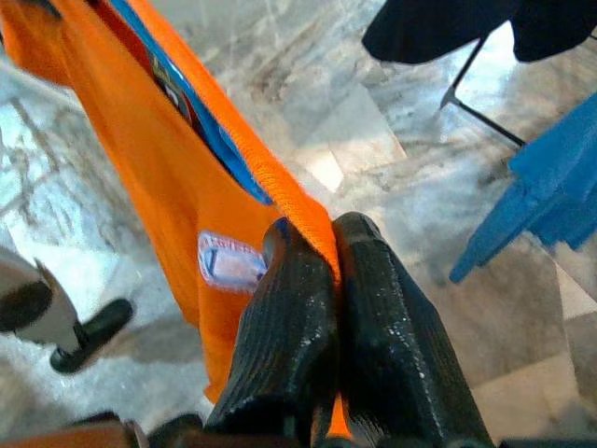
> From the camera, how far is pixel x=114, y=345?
approximately 82.1 cm
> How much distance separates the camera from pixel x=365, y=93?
approximately 121.3 cm
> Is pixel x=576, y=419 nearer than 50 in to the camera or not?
yes
